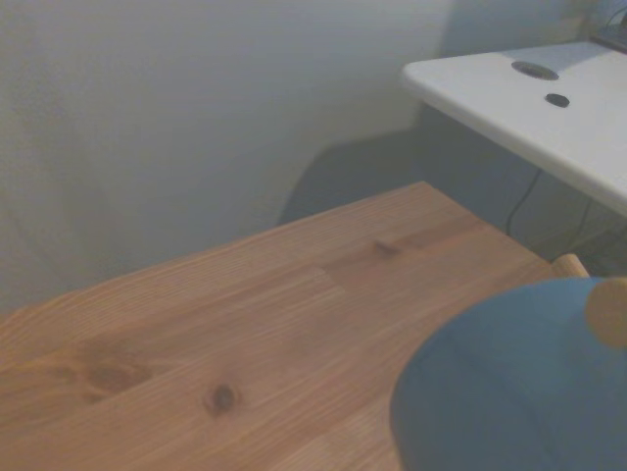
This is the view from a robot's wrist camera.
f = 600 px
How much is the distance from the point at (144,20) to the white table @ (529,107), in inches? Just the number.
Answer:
18.0
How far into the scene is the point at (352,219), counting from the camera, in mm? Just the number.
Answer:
498
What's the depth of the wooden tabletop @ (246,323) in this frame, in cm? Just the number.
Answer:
38.0
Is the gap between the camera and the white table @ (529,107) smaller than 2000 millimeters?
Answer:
Yes
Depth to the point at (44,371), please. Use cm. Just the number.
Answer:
32.5
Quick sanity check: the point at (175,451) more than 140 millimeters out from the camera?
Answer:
Yes
